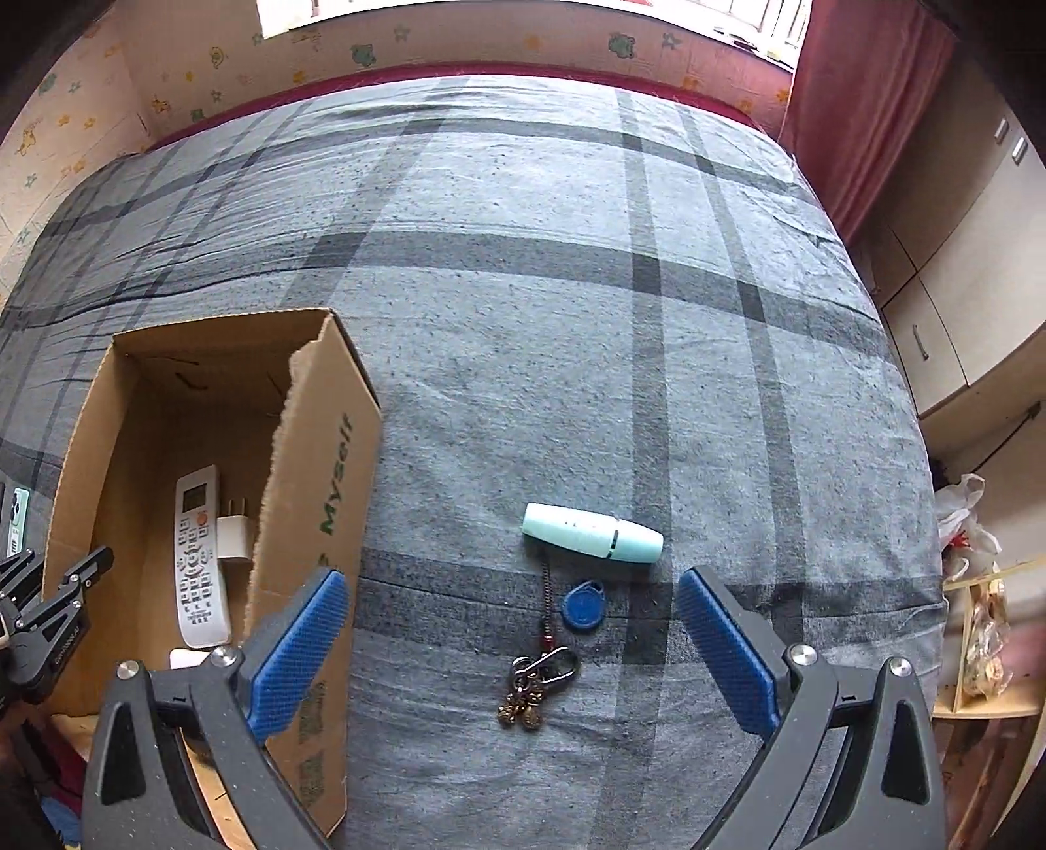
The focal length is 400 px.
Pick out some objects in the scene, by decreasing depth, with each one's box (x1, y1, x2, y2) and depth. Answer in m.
blue bottle cap: [561, 581, 606, 631], 0.231 m
white power adapter: [216, 500, 256, 563], 0.215 m
metal keychain: [497, 551, 580, 731], 0.213 m
white remote control: [174, 465, 231, 649], 0.196 m

